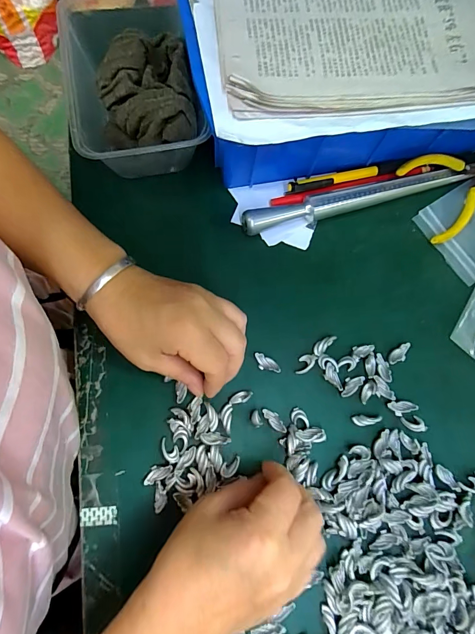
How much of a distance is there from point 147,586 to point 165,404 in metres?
0.121

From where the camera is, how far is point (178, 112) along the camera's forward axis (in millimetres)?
285

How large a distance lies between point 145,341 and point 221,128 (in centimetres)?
15.5

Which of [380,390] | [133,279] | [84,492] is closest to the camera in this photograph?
[133,279]

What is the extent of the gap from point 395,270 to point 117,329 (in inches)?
9.73

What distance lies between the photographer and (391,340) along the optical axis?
12.38 inches

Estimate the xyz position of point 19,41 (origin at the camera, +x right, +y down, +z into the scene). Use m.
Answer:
(-0.815, -1.029, 1.269)

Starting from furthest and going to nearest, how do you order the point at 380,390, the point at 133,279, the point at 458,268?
the point at 458,268 → the point at 380,390 → the point at 133,279

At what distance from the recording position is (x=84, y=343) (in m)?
0.297

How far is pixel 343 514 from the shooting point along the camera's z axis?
283 mm

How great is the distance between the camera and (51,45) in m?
1.316

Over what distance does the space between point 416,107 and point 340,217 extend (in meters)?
0.104

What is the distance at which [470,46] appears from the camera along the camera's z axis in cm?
26.3

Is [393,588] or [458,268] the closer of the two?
[393,588]

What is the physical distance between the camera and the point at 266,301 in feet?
1.026

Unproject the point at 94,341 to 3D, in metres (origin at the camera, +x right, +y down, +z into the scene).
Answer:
(-0.124, 0.021, 0.299)

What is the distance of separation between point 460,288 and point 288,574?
0.274 metres

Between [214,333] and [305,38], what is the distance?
22.1cm

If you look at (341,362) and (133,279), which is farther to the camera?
(341,362)

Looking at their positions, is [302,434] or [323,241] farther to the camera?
[323,241]

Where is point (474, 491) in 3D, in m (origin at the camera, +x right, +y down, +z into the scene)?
(0.187, 0.138, 0.293)

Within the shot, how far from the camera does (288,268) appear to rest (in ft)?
1.058

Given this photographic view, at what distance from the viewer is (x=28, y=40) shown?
1.274m
